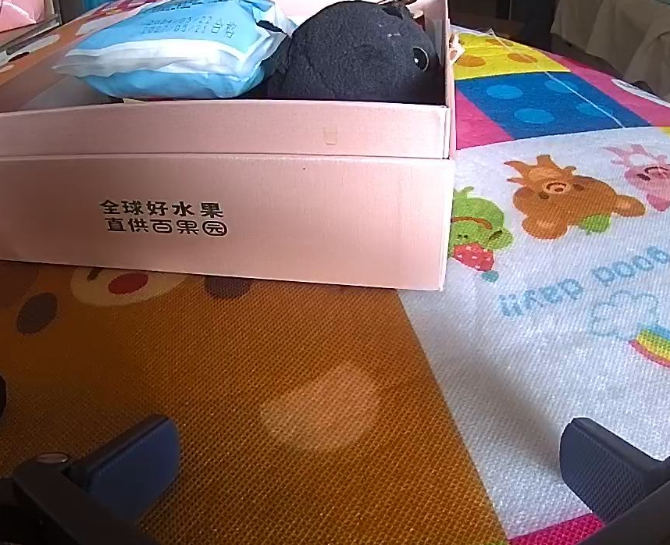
Between the point at (385, 251) and the point at (428, 119), the one lying at greater depth is the point at (385, 251).
Relative to the camera, the point at (165, 434) sits at a depth of 120mm.
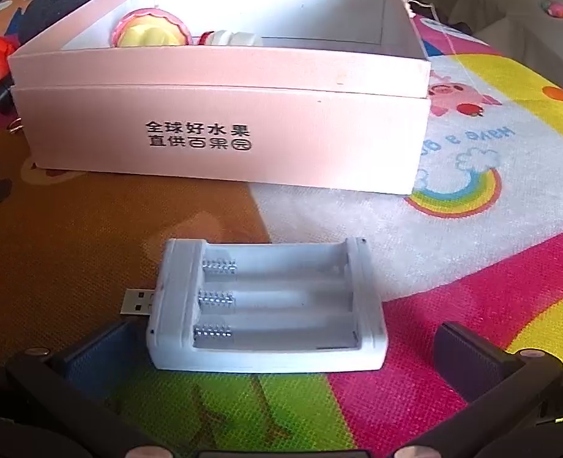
Between the point at (488, 48) and the point at (158, 320), the one lying at greater depth is the point at (488, 48).
Relative to the camera, the point at (250, 394) sits at a depth of 137mm.
